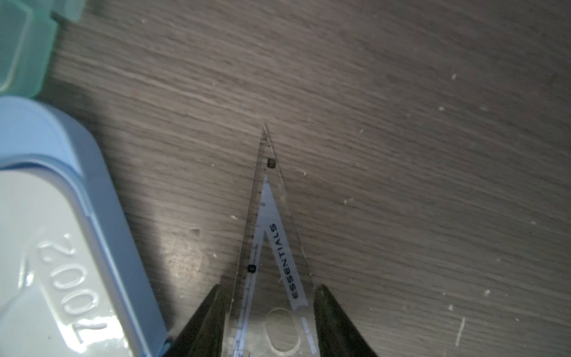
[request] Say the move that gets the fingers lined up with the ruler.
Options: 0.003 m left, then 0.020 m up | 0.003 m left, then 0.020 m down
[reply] 0.003 m left, then 0.020 m down
